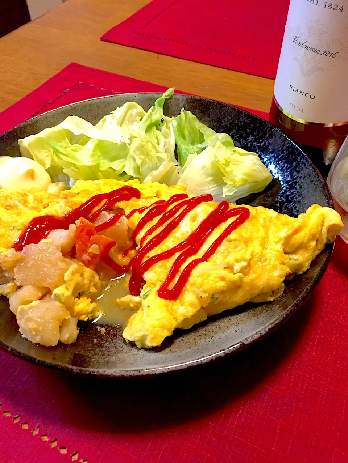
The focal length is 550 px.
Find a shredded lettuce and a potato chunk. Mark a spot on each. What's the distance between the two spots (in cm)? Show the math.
Shredded lettuce: pixel (148, 151), depth ≈ 46.5 cm
Potato chunk: pixel (41, 266), depth ≈ 36.4 cm
Gap in the image plane ≈ 11.2 cm
Depth gap = 46.5 - 36.4 = 10.1 cm
Straight-line distance = √(gap in the image plane² + depth gap²) = √(11.2² + 10.1²) = 15.1 cm
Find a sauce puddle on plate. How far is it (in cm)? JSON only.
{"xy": [109, 306], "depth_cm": 38.4}
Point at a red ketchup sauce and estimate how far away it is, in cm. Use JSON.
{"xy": [165, 218], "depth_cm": 39.7}
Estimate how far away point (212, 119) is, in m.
0.49
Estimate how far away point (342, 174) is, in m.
0.43
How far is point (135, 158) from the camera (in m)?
0.46
